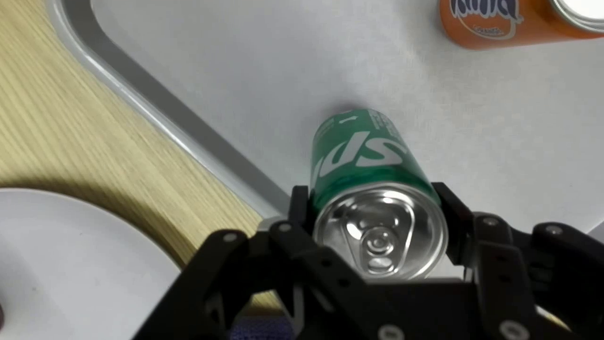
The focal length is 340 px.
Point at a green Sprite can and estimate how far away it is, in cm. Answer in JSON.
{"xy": [380, 223], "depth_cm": 13.9}
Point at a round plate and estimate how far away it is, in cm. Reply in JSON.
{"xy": [88, 274], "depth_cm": 27.8}
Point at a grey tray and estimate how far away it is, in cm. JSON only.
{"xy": [236, 70], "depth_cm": 23.1}
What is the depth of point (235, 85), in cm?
23.4
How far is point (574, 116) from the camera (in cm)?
23.4
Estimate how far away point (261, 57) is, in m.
0.23
